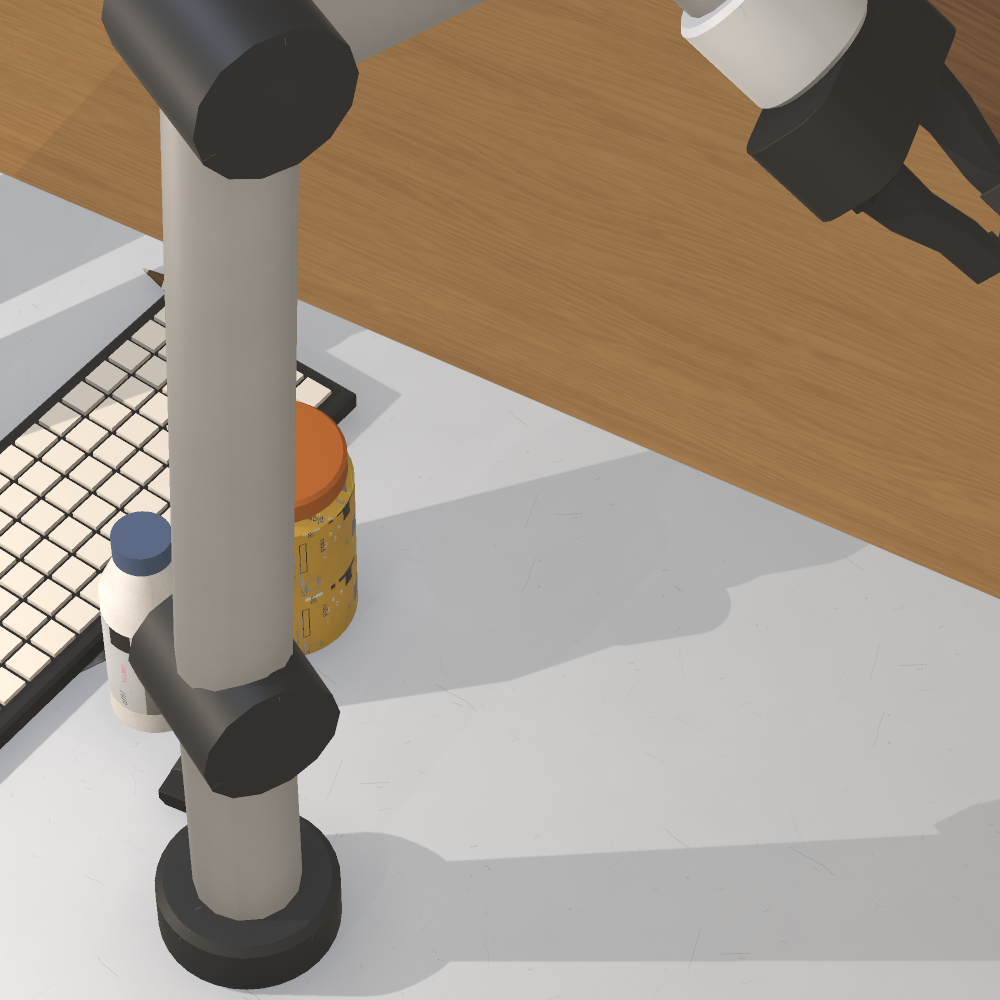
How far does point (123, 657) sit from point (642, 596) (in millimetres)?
280

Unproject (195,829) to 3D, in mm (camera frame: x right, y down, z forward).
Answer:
(-140, 151, 1636)

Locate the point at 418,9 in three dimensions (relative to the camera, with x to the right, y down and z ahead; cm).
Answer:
(-3.1, -18.9, 137.2)

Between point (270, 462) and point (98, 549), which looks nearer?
point (270, 462)

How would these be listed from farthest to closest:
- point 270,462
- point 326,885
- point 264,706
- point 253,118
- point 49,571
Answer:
point 49,571 → point 326,885 → point 264,706 → point 270,462 → point 253,118

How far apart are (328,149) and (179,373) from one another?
191.4 cm

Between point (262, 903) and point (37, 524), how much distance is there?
0.287 m

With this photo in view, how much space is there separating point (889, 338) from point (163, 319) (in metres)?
1.318

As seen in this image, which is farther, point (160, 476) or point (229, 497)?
point (160, 476)

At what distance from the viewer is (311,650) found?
181.2 centimetres

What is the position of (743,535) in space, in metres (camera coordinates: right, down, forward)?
(0.128, 0.019, 1.876)

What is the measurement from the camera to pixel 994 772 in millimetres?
1778

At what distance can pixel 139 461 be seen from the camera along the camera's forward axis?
1880mm

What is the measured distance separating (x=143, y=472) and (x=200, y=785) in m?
0.313

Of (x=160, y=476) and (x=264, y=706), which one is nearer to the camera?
(x=264, y=706)

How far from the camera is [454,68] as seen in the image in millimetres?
3370

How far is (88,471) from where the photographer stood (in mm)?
1875

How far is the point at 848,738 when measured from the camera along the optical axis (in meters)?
1.791

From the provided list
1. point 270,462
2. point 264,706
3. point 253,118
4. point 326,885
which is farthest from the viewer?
point 326,885

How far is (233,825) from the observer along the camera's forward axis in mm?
1615

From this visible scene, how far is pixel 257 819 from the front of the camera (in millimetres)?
1614

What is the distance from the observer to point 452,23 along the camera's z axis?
3.411 metres

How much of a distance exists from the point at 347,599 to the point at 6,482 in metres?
0.201
